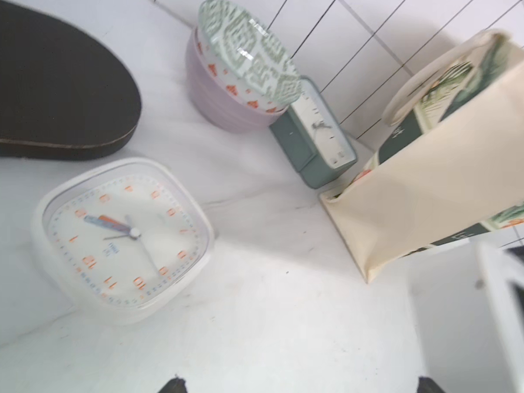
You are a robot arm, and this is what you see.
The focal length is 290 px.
Question: Would pushing the grey-green clock seen at 313,139 to the left, as seen from the camera, move it toward the square clock seen at 122,238?
Answer: Yes

Question: Trimming the image upward from its lower edge, which of the grey-green clock seen at 313,139 or the square clock seen at 122,238 is the first to be trimmed off?
Answer: The square clock

Question: If the square clock seen at 122,238 and the grey-green clock seen at 313,139 were towed in a line straight toward the camera, would the grey-green clock seen at 313,139 be in front?
Answer: No

Question: If a robot sorting these two by position mixed up its rule and ordered them right-to-left instead of left-to-right, which comes first, the square clock seen at 122,238 or the grey-green clock seen at 313,139?
Answer: The grey-green clock

